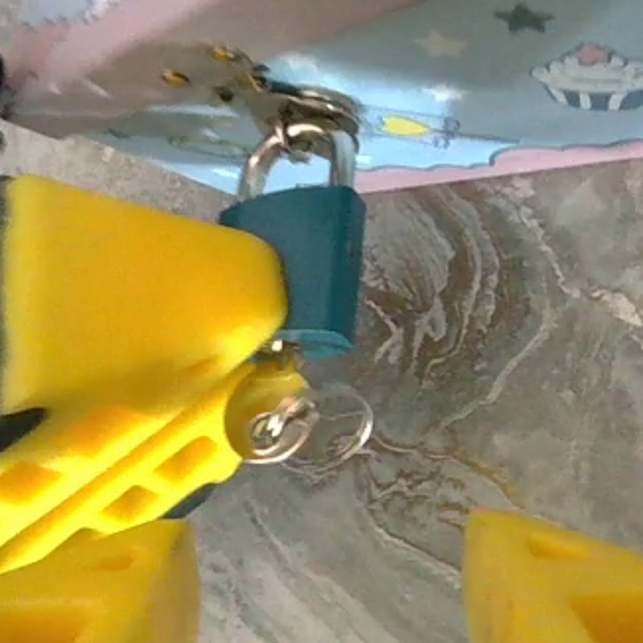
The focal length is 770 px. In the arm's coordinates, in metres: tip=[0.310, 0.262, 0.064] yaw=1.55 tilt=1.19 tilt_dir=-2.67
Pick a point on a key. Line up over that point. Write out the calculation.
Key: pixel (279, 425)
Where the gripper would land: (565, 580)
Gap right in the picture ~ -0.021 m
Gap up in the picture ~ 0.024 m
Picture right, in the arm's axes = (cos(yaw), sin(yaw)) = (cos(1.55), sin(1.55)) = (0.021, 1.000)
Picture up, in the arm's axes = (-sin(yaw), cos(yaw)) = (-1.000, 0.021)
Move = gap right * picture right + gap up * picture up = -0.021 * (0.021, 1.000) + 0.024 * (-1.000, 0.021) = (-0.024, -0.020) m
Target = tip + move = (0.310, 0.262) + (-0.024, -0.020) = (0.286, 0.242) m
Distance to move = sqrt((-0.024)**2 + (-0.020)**2) = 0.031 m
Lined up before the move (within 0.02 m)? 0.031 >= 0.02, so no
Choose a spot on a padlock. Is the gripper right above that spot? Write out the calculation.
Padlock: pixel (298, 271)
Where the gripper would land: (565, 580)
Gap right in the picture ~ -0.001 m
Gap up in the picture ~ 0.038 m
Picture right, in the arm's axes = (cos(yaw), sin(yaw)) = (cos(1.55), sin(1.55)) = (0.021, 1.000)
Picture up, in the arm's axes = (-sin(yaw), cos(yaw)) = (-1.000, 0.021)
Move = gap right * picture right + gap up * picture up = -0.001 * (0.021, 1.000) + 0.038 * (-1.000, 0.021) = (-0.038, 0.000) m
Target = tip + move = (0.310, 0.262) + (-0.038, 0.000) = (0.272, 0.262) m
Distance to move = sqrt((-0.038)**2 + 0.000**2) = 0.038 m
Lined up (within 0.02 m)? 0.038 >= 0.02, so no
